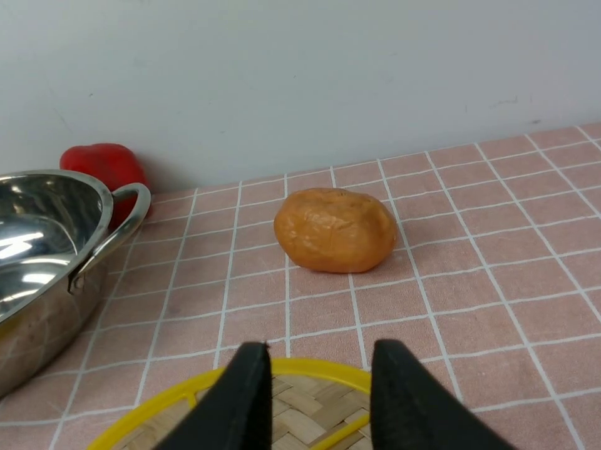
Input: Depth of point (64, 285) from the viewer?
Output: 32.8cm
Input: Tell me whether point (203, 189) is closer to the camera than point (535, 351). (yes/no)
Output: No
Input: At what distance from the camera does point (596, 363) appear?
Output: 28.4cm
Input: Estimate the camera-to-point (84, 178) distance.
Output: 41.3cm
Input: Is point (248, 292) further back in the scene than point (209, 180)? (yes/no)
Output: No
